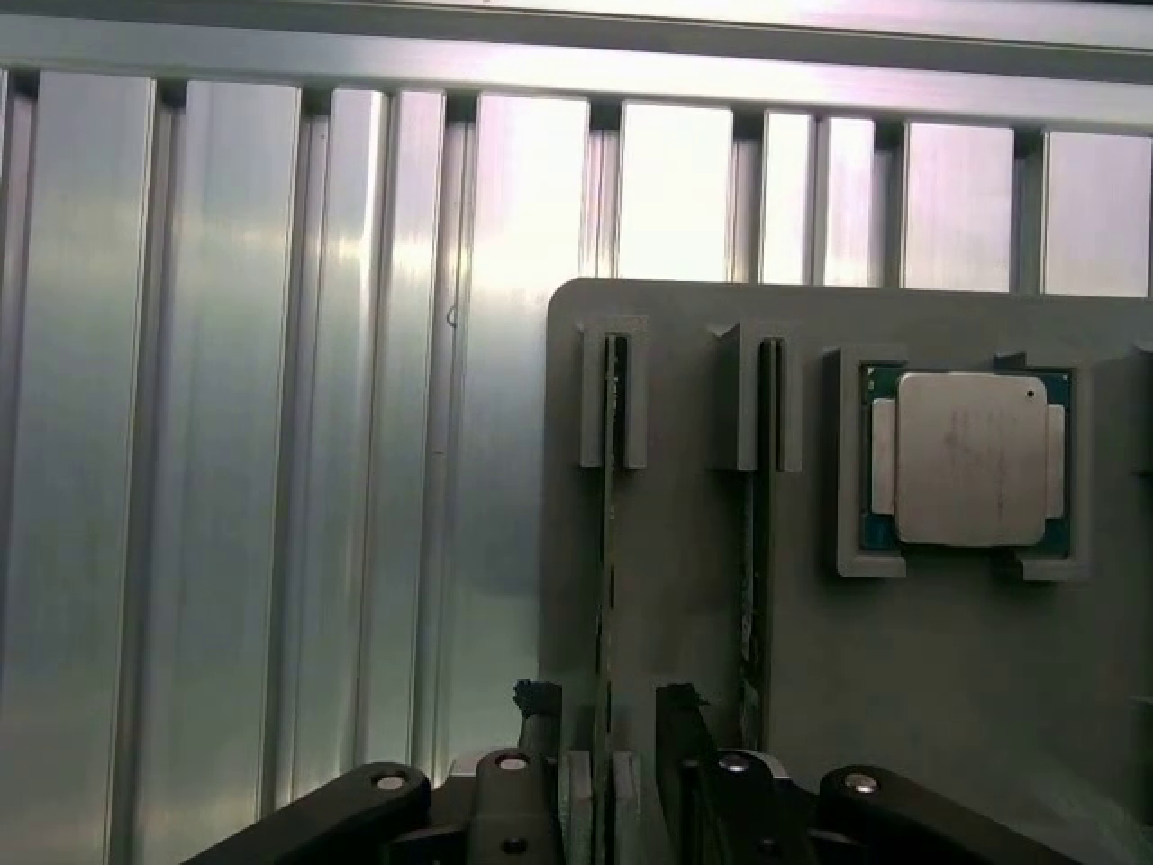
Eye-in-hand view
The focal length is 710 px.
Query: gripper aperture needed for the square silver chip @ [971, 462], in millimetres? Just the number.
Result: 38
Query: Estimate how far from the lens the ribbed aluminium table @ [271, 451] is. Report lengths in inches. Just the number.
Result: 8
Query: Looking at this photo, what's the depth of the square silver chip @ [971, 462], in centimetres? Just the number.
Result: 17
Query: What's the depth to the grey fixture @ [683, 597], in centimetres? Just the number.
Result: 18
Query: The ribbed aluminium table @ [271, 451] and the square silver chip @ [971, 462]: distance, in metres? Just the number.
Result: 0.18
